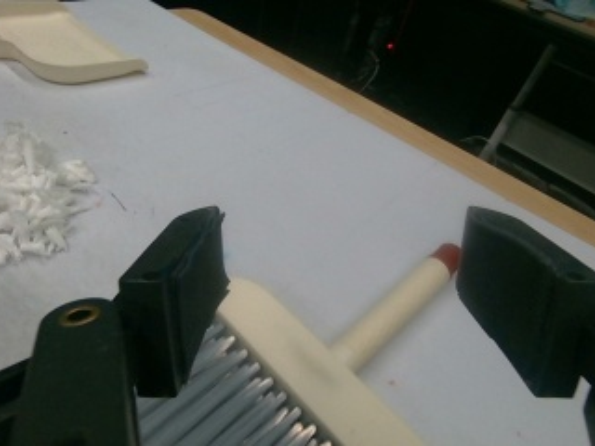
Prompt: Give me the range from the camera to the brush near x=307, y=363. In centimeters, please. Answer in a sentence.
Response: The camera sees the brush near x=307, y=363 at a depth of 22.1 centimeters.

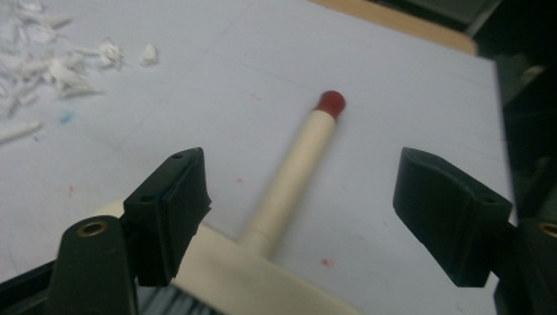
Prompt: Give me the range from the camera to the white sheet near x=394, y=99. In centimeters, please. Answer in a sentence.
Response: The camera sees the white sheet near x=394, y=99 at a depth of 26.5 centimeters.

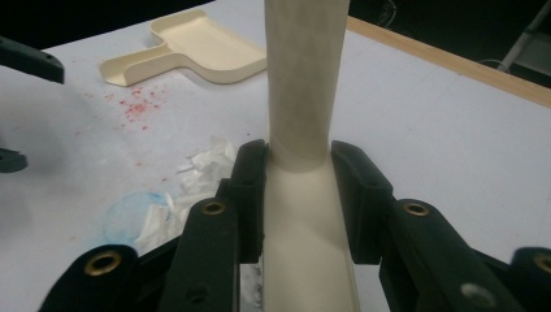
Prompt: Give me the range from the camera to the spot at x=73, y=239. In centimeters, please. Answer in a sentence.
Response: The camera sees the spot at x=73, y=239 at a depth of 18.7 centimeters.

